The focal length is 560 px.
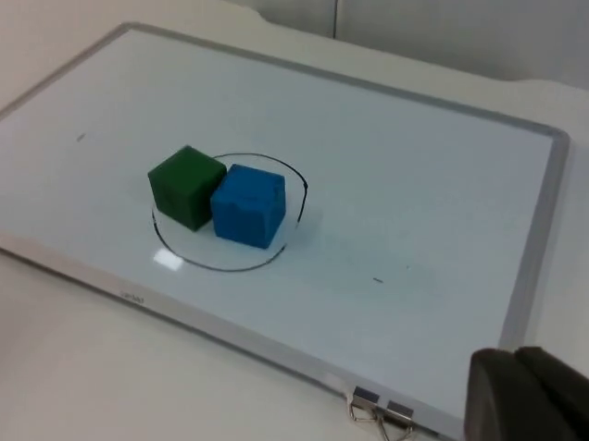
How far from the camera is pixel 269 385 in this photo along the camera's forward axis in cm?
41.0

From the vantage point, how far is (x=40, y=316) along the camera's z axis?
0.453 meters

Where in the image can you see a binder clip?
[379,410]

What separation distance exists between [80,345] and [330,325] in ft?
0.633

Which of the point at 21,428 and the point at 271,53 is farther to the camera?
the point at 271,53

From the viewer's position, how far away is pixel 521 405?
0.299ft

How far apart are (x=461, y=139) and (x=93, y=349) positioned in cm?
41.8

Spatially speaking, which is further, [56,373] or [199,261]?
[199,261]

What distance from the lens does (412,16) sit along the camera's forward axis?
2.411ft

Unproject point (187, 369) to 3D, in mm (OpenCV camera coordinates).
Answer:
(-80, 111, 420)

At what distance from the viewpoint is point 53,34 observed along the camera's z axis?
0.775m

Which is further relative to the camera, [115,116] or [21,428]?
[115,116]

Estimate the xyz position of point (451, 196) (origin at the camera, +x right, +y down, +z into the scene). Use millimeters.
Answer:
(150, -23, 544)

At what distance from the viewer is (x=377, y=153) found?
1.935 ft

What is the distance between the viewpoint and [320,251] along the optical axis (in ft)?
1.622

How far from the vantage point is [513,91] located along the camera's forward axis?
68.0 cm

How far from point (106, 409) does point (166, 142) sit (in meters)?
0.298

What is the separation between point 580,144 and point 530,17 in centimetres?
17.1
